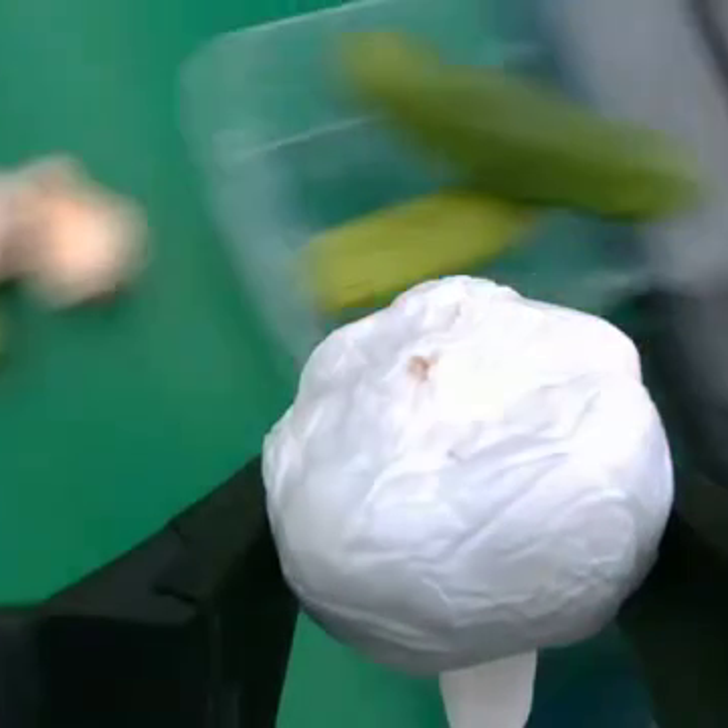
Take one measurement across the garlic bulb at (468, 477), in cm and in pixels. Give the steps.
Physical size ~ 5.1 cm
Opposite edges: (342, 641), (593, 316)
Apparent size = sqrt((593 - 342)**2 + (641 - 316)**2) = 411 px
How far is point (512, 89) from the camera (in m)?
0.27
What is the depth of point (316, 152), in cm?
32.4
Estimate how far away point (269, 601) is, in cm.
8.3
